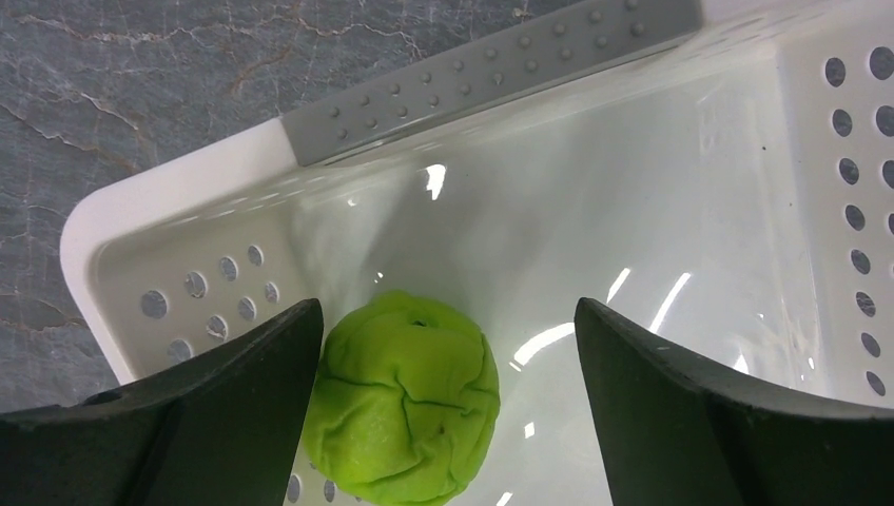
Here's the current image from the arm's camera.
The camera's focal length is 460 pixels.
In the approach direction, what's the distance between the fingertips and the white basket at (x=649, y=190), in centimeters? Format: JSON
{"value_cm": 4.1}
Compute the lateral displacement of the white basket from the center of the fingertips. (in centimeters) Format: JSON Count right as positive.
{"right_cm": 7.3}
